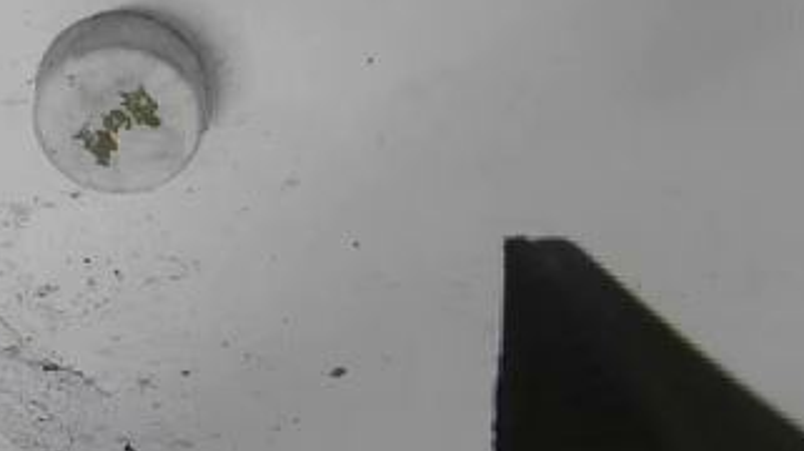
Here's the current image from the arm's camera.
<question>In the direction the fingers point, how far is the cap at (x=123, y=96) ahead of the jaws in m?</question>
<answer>About 0.083 meters.</answer>
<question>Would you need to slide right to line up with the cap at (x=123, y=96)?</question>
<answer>Nope.</answer>
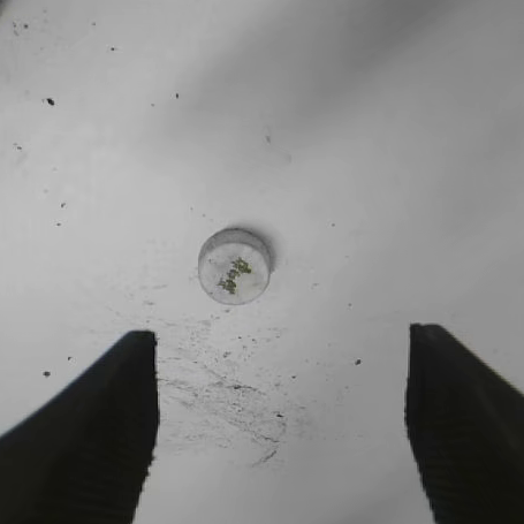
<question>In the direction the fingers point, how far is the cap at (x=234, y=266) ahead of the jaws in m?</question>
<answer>About 0.100 meters.</answer>
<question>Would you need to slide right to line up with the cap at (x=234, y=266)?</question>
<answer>Nope.</answer>
